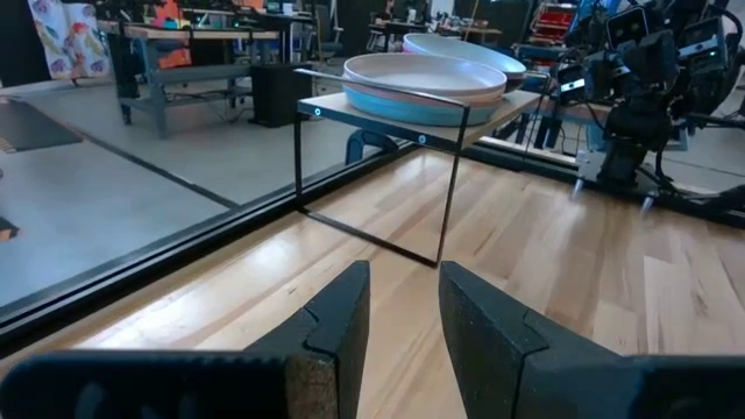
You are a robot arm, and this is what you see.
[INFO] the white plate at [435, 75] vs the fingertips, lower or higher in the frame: higher
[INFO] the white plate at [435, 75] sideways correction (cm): right: 7
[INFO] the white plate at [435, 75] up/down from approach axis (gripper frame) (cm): up: 6
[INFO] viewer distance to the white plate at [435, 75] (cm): 49
